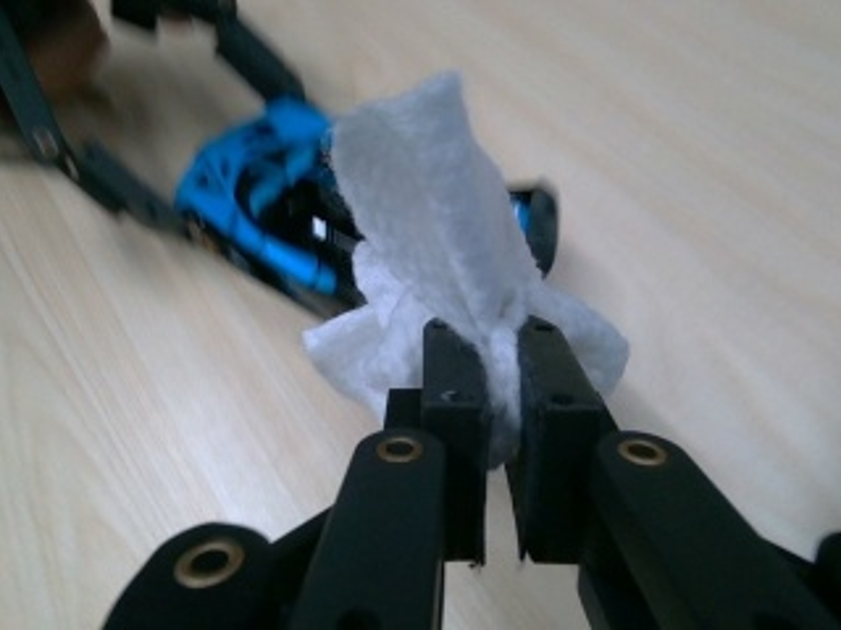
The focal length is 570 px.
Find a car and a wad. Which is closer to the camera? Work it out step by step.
Car: pixel (269, 219), depth ≈ 19.7 cm
Wad: pixel (440, 248), depth ≈ 10.1 cm
Comparison: 10.1 < 19.7
Closer: wad
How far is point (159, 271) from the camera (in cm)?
22.1
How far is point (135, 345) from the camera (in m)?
0.206
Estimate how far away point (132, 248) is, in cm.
22.8
